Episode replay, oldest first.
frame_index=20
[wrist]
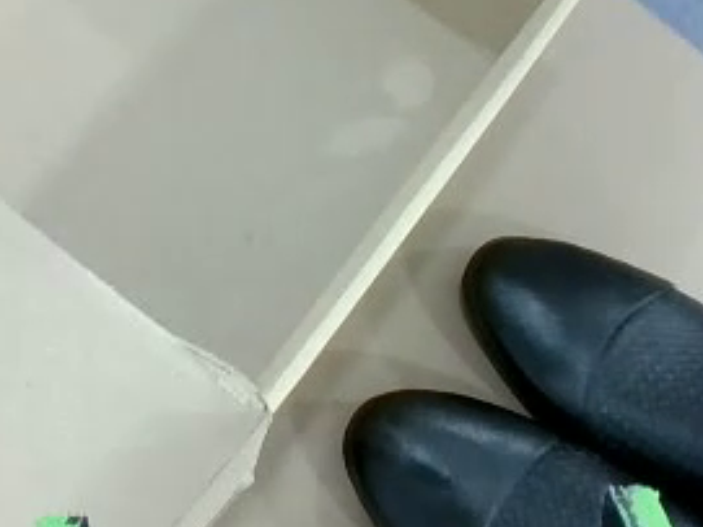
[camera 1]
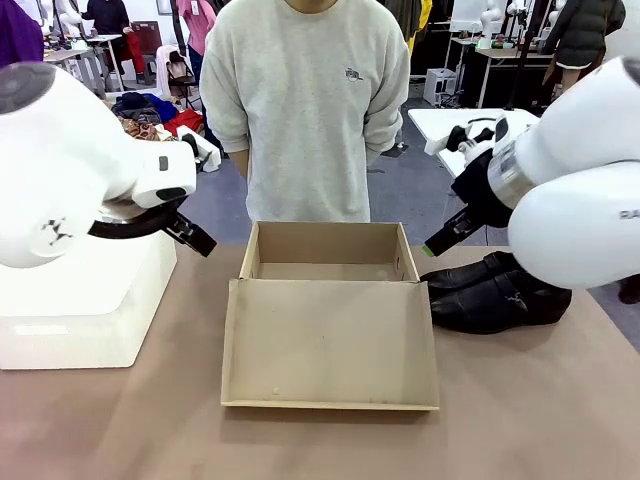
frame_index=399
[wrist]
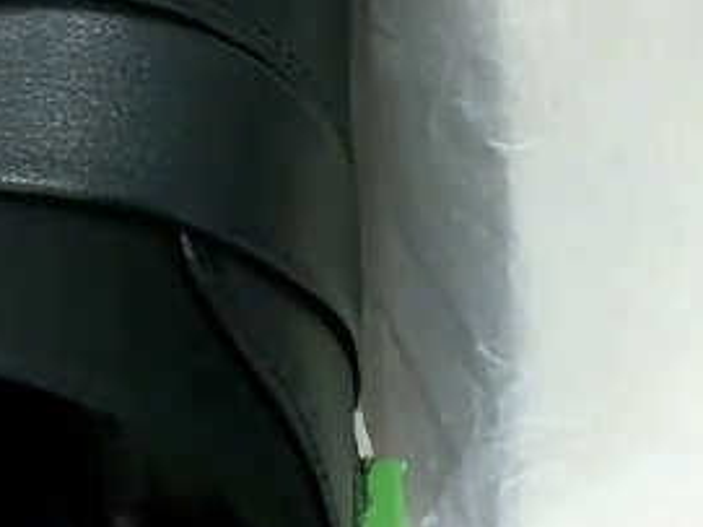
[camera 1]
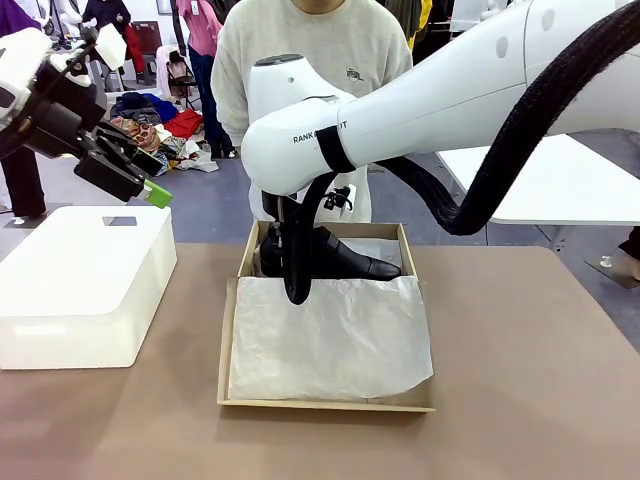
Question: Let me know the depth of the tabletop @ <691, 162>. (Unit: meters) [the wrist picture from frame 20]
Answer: about 0.405m

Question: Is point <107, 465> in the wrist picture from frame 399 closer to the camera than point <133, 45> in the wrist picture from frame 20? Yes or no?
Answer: yes

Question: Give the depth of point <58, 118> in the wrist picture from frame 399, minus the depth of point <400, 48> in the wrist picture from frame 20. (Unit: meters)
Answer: -0.312m

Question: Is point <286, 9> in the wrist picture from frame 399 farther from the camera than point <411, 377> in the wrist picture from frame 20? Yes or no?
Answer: no

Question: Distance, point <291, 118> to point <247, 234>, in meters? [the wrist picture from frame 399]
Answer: about 0.017m

